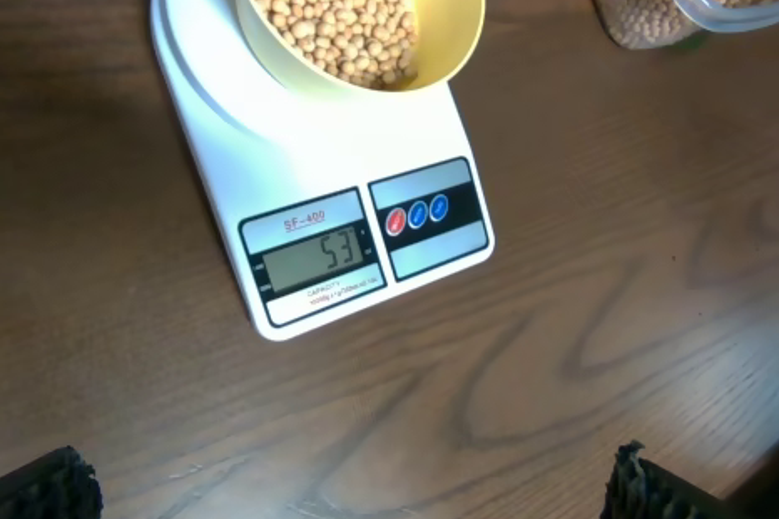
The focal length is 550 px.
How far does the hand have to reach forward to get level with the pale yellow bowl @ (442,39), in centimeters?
about 22.6 centimeters
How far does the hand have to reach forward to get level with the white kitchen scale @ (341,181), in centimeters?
about 20.9 centimeters
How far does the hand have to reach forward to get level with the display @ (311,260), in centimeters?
about 18.4 centimeters
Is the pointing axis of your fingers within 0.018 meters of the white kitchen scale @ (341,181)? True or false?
true
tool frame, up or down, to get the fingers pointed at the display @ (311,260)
down
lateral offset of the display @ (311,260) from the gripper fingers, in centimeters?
2.2 centimeters to the left
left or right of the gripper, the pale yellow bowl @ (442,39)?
right
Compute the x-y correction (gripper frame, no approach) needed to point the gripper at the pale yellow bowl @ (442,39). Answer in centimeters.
4.3 centimeters to the right, 6.8 centimeters up
